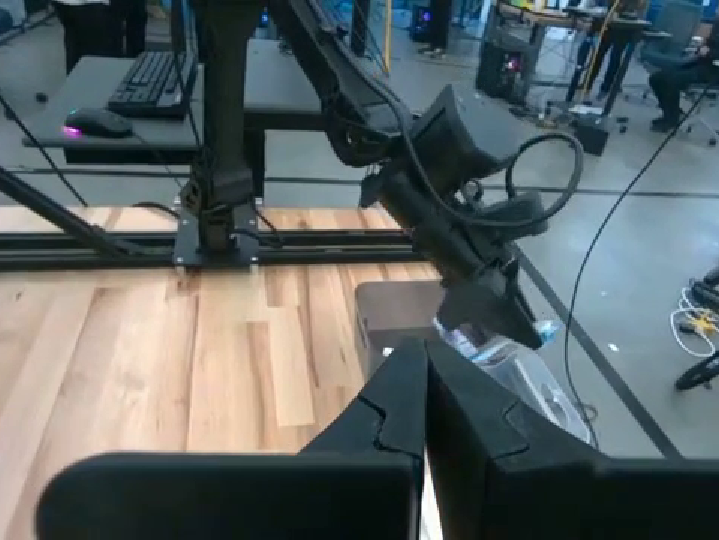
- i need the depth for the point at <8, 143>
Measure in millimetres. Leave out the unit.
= 2838
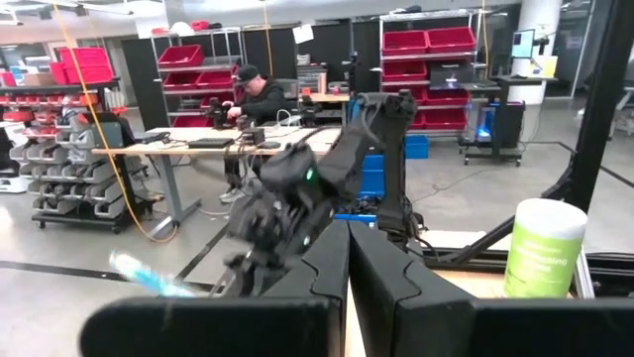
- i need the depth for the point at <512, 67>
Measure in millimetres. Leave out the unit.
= 3699
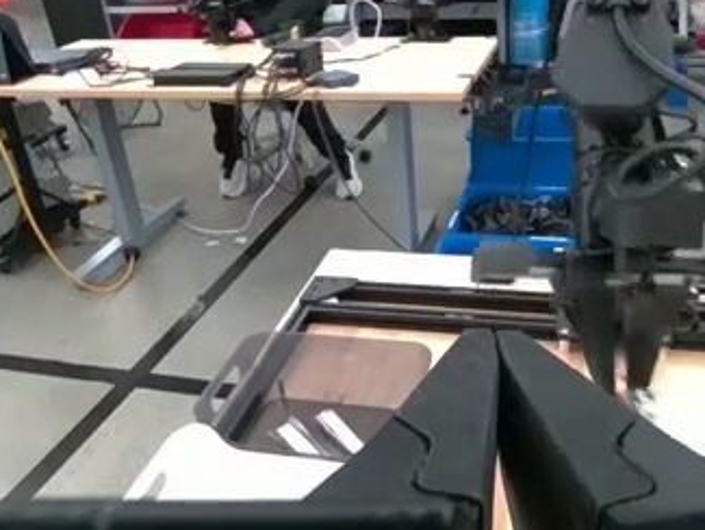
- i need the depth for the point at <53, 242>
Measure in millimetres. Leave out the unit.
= 3192
